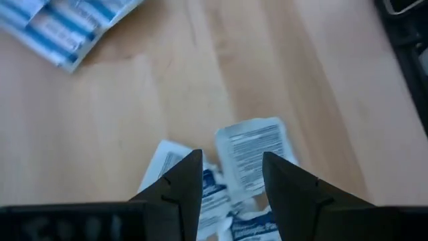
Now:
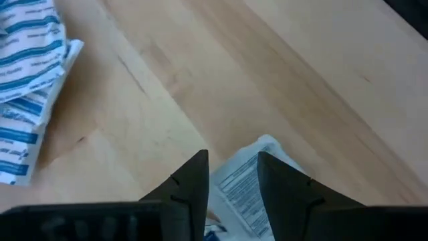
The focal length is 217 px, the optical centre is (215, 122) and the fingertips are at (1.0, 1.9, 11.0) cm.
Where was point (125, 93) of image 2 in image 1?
[179, 37]
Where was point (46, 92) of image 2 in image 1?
[123, 4]
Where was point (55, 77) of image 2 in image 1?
out of view
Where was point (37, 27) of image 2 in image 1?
out of view
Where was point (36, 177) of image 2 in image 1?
[78, 70]
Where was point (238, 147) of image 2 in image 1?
[252, 116]
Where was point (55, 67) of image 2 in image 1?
out of view
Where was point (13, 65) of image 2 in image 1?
out of view
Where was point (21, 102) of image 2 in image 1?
[95, 2]
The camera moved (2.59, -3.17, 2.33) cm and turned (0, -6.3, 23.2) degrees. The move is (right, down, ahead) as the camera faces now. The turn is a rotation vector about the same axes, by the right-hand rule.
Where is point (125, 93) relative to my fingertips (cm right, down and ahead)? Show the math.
Match in image 1: (179, 37)
Lens distortion: small
Without the rotation = (179, 37) rotated by (0, 6.3, -23.2) degrees = (173, 55)
Shift in x = 173 - 125 = 48 px
Pixels from centre = 173 - 215 = -42 px
Depth = (focal length · move right - pixels from centre · move ahead) / shift = (217 · 2.59 - (-42) · 2.33) / 48 = (562.03 - (-97.86)) / 48 = 659.89 / 48 = 13.7 cm
Right of the camera = (x - centre x) · depth / focal length = (125 - 215) · 13.7 / 217 = -5.7 cm
Down from the camera = (y - centre y) · depth / focal length = (93 - 122) · 13.7 / 217 = -1.8 cm
From the fingertips = (right, down, depth) - fingertips = (-5.7, -1.8, 13.7) - (1.0, 1.9, 11.0) = (-6.7, -3.7, 2.7) cm
Between the fingers? no
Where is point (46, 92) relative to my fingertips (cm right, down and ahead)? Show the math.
Match in image 1: (123, 4)
Lens distortion: small
Without the rotation = (123, 4) rotated by (0, 6.3, -23.2) degrees = (113, 49)
Shift in x = 113 - 46 = 67 px
Pixels from centre = 113 - 215 = -102 px
Depth = (focal length · move right - pixels from centre · move ahead) / shift = (217 · 2.59 - (-102) · 2.33) / 67 = (562.03 - (-237.66)) / 67 = 799.69 / 67 = 11.9 cm
Right of the camera = (x - centre x) · depth / focal length = (46 - 215) · 11.9 / 217 = -9.3 cm
Down from the camera = (y - centre y) · depth / focal length = (92 - 122) · 11.9 / 217 = -1.6 cm
From the fingertips = (right, down, depth) - fingertips = (-9.3, -1.6, 11.9) - (1.0, 1.9, 11.0) = (-10.3, -3.5, 0.9) cm
Between the fingers? no
